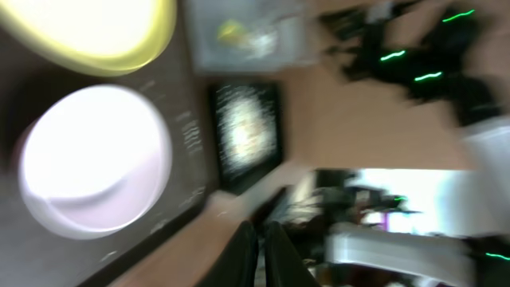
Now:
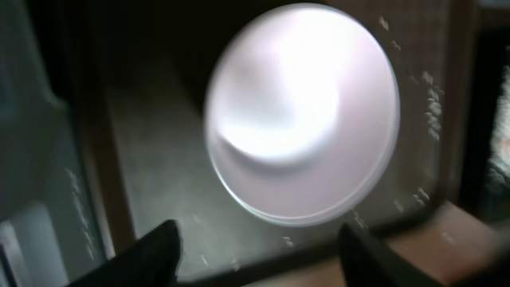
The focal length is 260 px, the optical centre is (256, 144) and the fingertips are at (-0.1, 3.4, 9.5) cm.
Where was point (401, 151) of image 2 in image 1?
[178, 165]
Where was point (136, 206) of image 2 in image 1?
out of view
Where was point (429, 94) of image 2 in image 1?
[189, 123]
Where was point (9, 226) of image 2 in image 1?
out of view
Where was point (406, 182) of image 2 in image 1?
[185, 186]
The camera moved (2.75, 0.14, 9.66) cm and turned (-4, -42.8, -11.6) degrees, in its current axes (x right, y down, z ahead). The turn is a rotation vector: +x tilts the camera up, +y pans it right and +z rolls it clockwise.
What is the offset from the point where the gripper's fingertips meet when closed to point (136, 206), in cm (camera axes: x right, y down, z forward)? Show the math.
Same point in image 1: out of view, so can't triangulate
Depth by eye ≈ 16.5 cm
Right of the camera = (x - centre x) · depth / focal length = (136 - 256) · 16.5 / 260 = -7.6 cm
Down from the camera = (y - centre y) · depth / focal length = (206 - 144) · 16.5 / 260 = 3.9 cm
From the fingertips = (right, down, depth) - fingertips = (-7.6, 3.9, 16.5) - (-0.1, 3.4, 9.5) = (-7.5, 0.5, 7.0) cm
Would closing now pinch that exact spot? no
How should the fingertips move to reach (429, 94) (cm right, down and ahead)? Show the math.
Same point in image 1: (189, 123)
Lens distortion: small, but the parallax is too slight for a reliable depth
Depth by eye ≈ 22.8 cm
Right of the camera ≈ 15.4 cm
Down from the camera ≈ -4.4 cm
From the fingertips = (right, down, depth) - fingertips = (15.4, -4.4, 22.8) - (-0.1, 3.4, 9.5) = (15.5, -7.8, 13.3) cm
Would closing now pinch that exact spot? no
